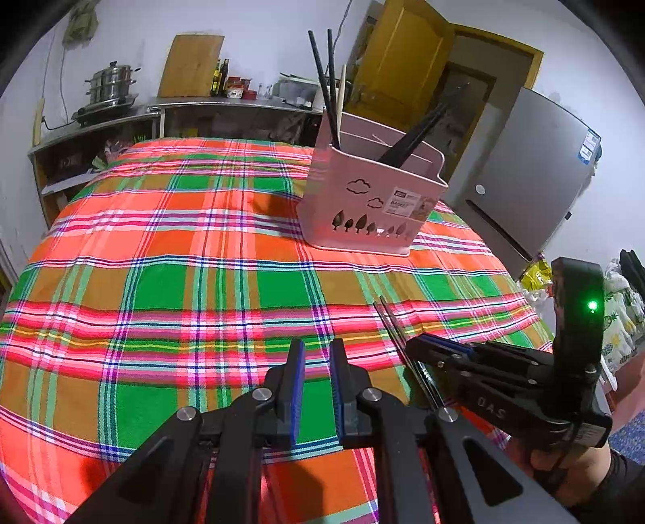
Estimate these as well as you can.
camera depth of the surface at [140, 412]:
4.2 inches
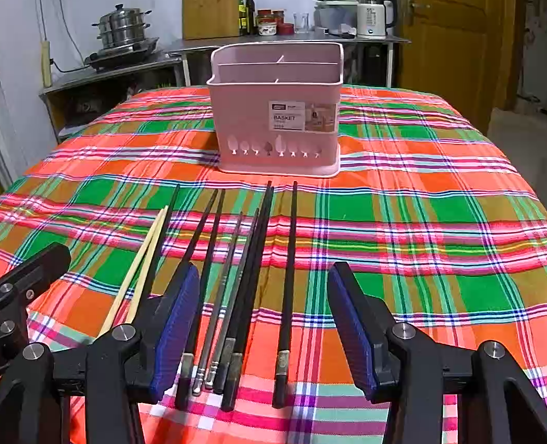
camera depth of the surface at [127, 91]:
53.5 inches
